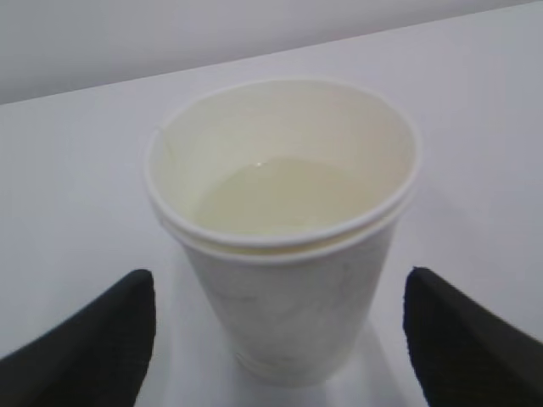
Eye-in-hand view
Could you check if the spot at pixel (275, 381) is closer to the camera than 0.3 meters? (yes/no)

Yes

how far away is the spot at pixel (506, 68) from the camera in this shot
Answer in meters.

Roughly 0.308 meters

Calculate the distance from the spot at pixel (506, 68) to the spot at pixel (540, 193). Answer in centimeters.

Roughly 14.3 centimeters

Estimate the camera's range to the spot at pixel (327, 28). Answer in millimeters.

Roughly 402 millimeters

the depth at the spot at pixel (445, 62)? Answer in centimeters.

Roughly 32.4 centimeters

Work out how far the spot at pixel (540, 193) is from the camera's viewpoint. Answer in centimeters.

Roughly 20.6 centimeters

